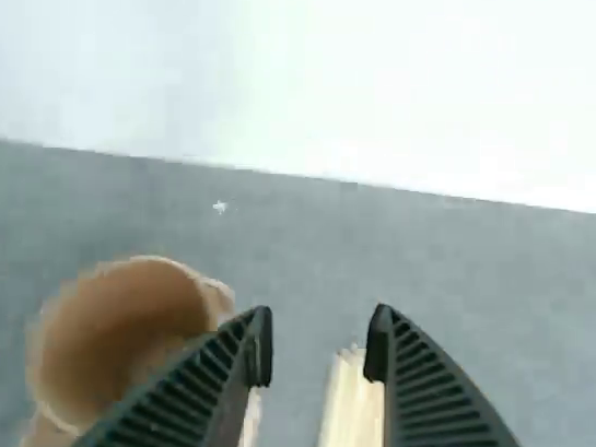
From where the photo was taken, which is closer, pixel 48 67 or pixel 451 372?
pixel 451 372

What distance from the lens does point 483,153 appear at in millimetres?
425

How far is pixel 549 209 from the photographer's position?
43.9cm

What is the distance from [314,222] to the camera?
0.435 meters

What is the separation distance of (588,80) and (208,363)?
1.172ft

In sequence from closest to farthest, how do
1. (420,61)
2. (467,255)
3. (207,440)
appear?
1. (207,440)
2. (420,61)
3. (467,255)

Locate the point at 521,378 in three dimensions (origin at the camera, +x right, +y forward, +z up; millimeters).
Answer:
(162, 357, -113)

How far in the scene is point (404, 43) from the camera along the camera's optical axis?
1.140 ft

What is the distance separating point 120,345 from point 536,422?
11.07 inches

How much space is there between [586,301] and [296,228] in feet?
0.786

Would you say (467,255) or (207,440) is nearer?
(207,440)

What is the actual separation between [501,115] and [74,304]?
33.1 centimetres

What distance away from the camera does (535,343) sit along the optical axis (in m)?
0.371

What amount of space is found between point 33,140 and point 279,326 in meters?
0.319

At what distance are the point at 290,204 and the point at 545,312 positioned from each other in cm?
22.6

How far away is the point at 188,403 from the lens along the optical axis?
9.2cm

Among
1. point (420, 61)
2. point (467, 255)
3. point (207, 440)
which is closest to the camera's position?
point (207, 440)

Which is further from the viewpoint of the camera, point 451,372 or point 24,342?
point 24,342

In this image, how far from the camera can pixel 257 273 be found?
40.8 centimetres

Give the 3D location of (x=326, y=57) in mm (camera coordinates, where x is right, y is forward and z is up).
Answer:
(21, 366, 123)

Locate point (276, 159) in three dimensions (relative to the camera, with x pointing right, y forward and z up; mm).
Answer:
(-21, 468, 61)

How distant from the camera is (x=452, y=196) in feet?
1.472

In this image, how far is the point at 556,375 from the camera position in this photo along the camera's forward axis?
35.8cm
